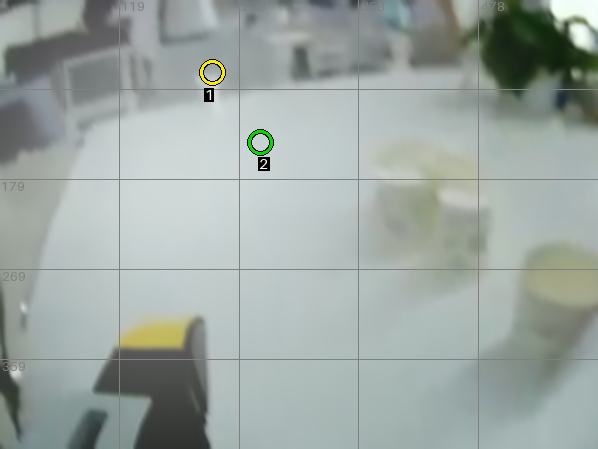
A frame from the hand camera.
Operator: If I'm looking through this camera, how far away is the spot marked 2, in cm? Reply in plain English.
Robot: The depth is 72.5 cm.
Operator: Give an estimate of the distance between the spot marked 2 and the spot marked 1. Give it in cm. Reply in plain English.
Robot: Somewhere around 74.0 cm.
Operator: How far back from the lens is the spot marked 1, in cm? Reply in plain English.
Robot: About 129.2 cm.
